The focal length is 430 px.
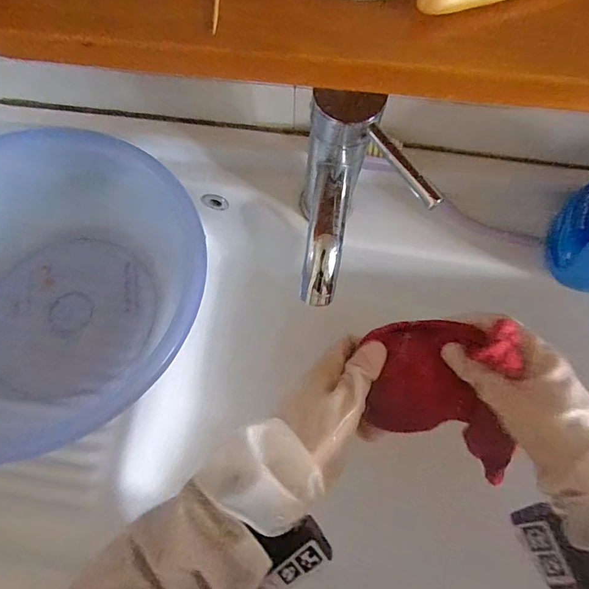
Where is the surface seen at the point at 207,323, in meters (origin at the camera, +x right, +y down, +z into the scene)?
(-0.124, 0.041, 0.603)

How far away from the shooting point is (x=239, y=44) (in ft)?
0.591

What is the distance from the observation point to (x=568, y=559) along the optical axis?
0.293m

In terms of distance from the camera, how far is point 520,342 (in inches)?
12.57

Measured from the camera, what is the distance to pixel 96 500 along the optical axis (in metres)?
0.418

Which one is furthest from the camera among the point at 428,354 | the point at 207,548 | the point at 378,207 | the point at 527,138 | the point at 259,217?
the point at 259,217

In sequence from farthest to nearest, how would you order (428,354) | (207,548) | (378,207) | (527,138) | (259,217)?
(259,217) → (378,207) → (527,138) → (428,354) → (207,548)

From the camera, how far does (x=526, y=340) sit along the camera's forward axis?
0.319 meters

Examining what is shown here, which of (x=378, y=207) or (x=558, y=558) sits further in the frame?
(x=378, y=207)

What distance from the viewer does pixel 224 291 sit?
0.612 m

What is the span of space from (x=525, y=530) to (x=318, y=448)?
15.3 centimetres

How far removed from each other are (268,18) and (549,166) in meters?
0.386

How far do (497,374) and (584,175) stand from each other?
0.252 metres

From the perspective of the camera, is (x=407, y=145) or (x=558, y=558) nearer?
(x=558, y=558)

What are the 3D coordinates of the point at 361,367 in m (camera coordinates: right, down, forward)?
(0.052, 0.057, 0.343)

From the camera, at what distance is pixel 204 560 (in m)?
0.273

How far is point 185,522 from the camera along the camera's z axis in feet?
0.917

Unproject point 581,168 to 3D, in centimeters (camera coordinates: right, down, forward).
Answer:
(28.6, -12.7, 43.2)

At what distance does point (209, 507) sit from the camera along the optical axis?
0.929 ft

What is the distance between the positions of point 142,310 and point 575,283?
0.447 m

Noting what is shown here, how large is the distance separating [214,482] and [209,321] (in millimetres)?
338

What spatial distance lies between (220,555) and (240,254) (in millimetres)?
407
